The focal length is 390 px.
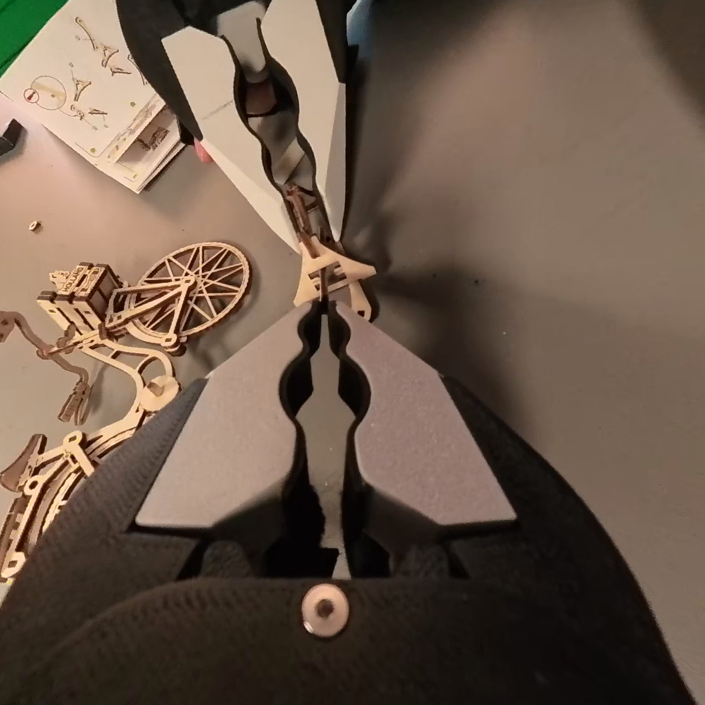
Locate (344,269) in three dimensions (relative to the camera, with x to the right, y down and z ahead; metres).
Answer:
(-0.004, -0.036, 0.164)

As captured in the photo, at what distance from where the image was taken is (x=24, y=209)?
0.334 meters

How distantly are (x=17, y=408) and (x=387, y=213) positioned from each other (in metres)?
0.250

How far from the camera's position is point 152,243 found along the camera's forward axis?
24.5cm

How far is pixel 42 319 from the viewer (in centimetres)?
25.8

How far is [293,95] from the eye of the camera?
0.167 m

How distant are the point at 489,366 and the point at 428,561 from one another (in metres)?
0.095

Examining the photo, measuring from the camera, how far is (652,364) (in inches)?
4.99

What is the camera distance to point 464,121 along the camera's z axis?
0.623ft

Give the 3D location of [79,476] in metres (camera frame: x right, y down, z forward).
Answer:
(-0.108, 0.048, 0.148)

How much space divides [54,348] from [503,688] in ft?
0.730

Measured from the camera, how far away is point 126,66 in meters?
0.305

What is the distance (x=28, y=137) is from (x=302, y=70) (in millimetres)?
425

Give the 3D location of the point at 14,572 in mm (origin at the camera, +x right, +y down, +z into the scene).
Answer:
(-114, 74, 126)

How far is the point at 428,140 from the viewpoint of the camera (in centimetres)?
19.3

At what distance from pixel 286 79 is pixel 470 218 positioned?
0.328 feet

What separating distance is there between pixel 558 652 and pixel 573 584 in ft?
0.043

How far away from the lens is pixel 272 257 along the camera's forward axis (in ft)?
0.661
